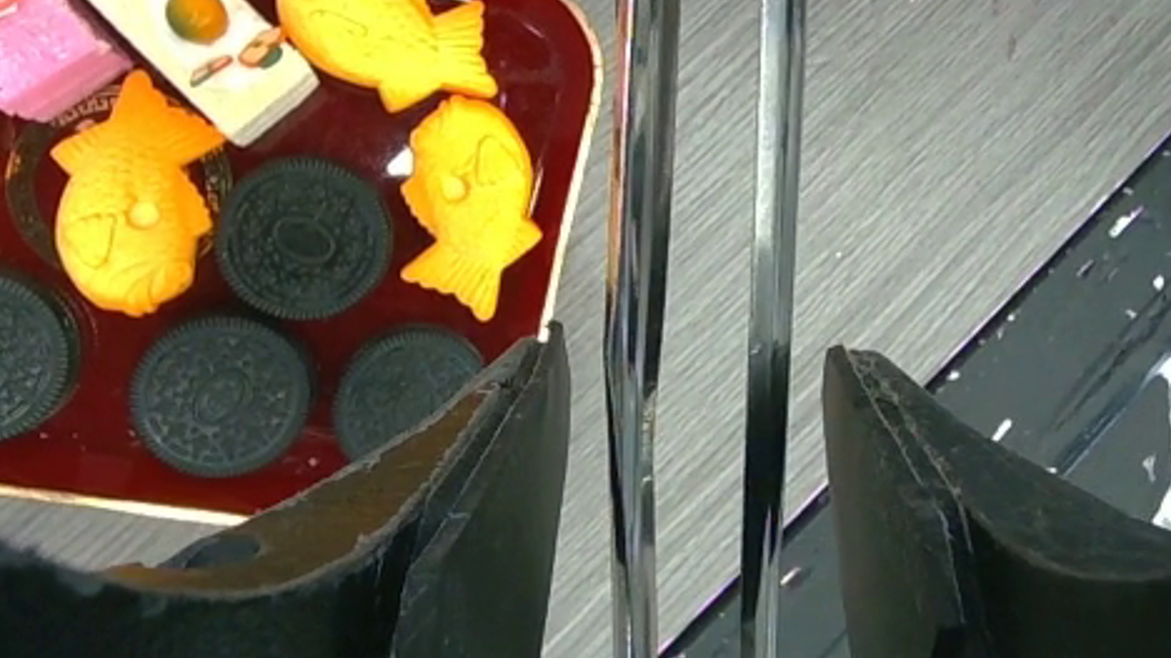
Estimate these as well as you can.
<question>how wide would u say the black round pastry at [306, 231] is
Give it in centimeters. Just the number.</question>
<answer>4.5</answer>
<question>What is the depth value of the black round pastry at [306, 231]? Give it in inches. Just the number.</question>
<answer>10.6</answer>
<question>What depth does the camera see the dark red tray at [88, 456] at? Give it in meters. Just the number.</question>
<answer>0.262</answer>
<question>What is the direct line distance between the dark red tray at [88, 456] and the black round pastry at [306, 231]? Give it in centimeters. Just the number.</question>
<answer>8.3</answer>
